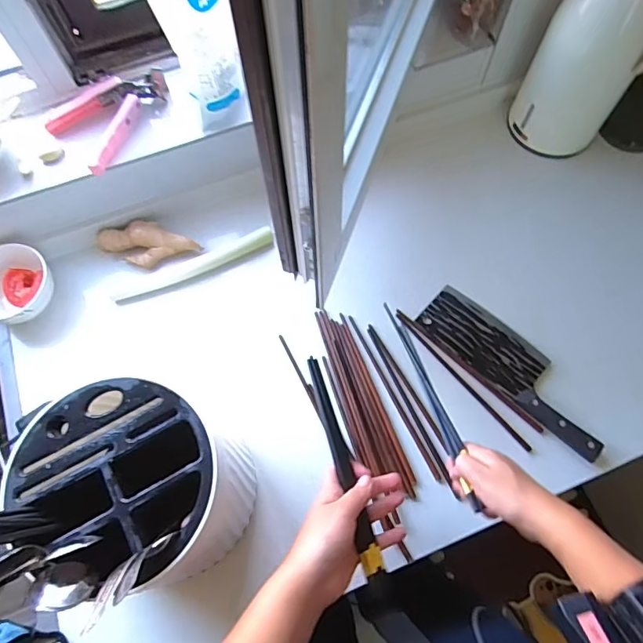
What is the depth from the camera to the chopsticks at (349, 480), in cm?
49.3
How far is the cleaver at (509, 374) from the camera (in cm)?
65.0
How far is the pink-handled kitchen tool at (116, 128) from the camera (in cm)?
66.0
